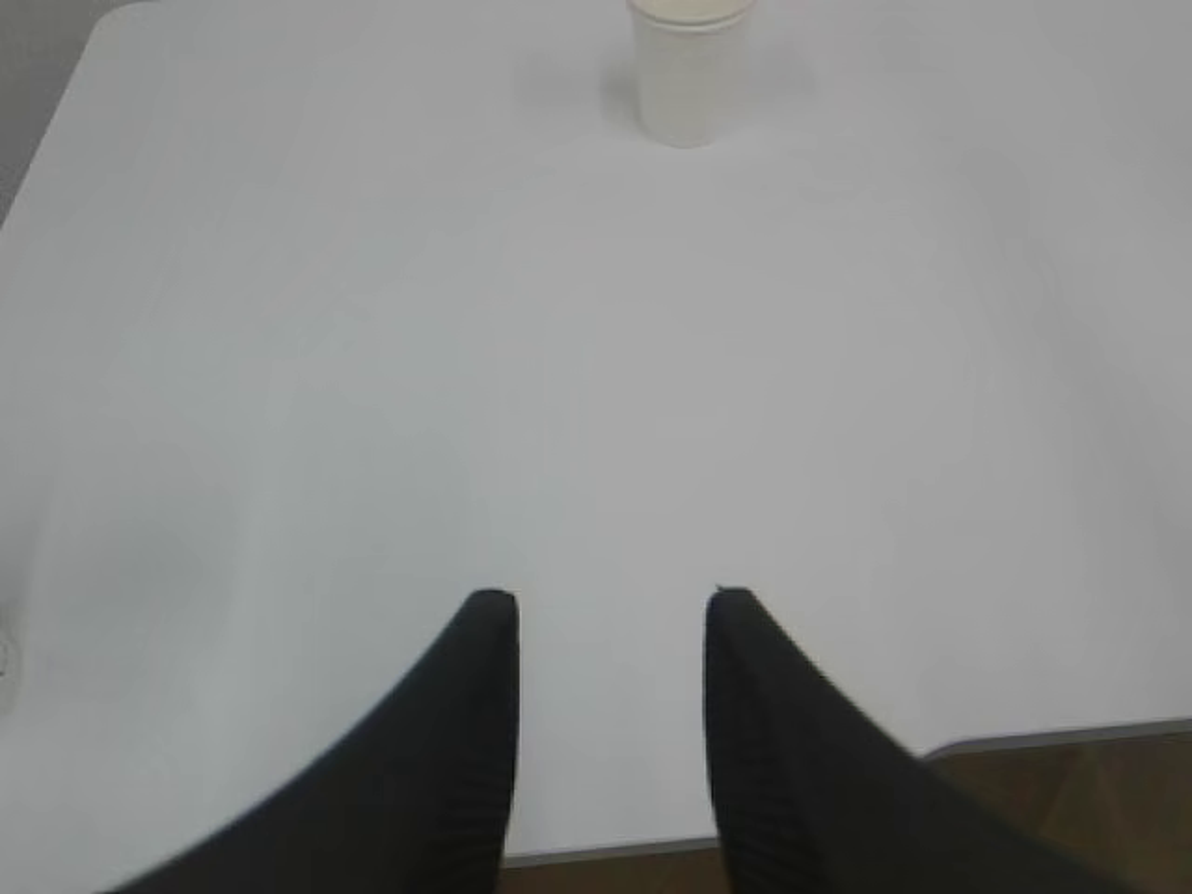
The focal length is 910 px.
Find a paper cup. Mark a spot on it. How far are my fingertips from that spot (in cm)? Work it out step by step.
Where the fingertips would meet: pixel (613, 657), depth ≈ 12.0 cm
Paper cup: pixel (690, 71), depth ≈ 51.0 cm
Ahead = object depth - fingertip depth = 51.0 - 12.0 = 39.0 cm
Right of the fingertips ≈ 5.0 cm
Down from the fingertips ≈ -22.3 cm
Total distance = sqrt(ahead^2 + right^2 + down^2) = sqrt(39.0^2 + 5.0^2 + (-22.3)^2) = 45.2 cm
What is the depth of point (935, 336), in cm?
46.5
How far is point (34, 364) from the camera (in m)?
0.463
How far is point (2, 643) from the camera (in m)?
0.368
